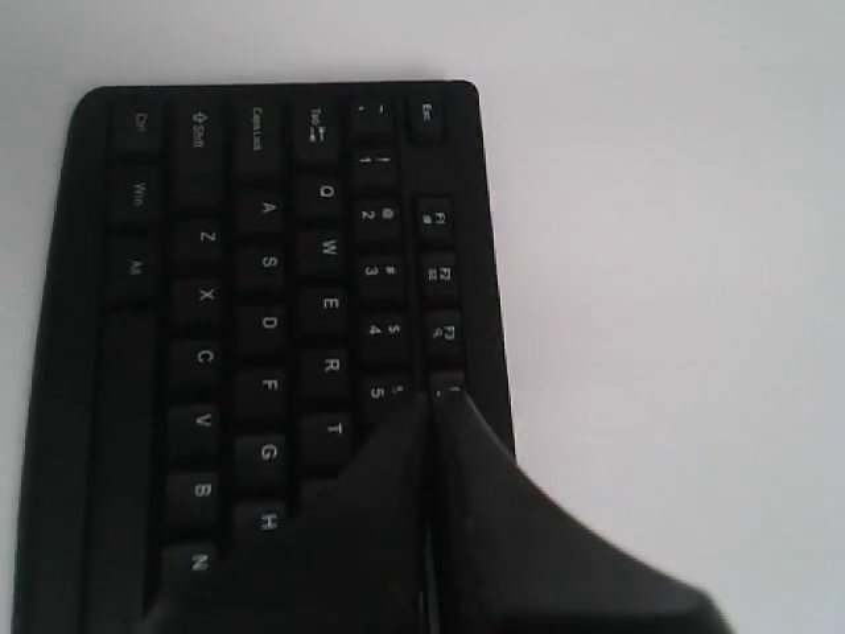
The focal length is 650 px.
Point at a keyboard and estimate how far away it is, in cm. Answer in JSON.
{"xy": [264, 332], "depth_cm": 20.5}
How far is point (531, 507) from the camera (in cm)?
7.6
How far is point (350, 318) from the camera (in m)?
0.210
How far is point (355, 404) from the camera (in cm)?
20.3
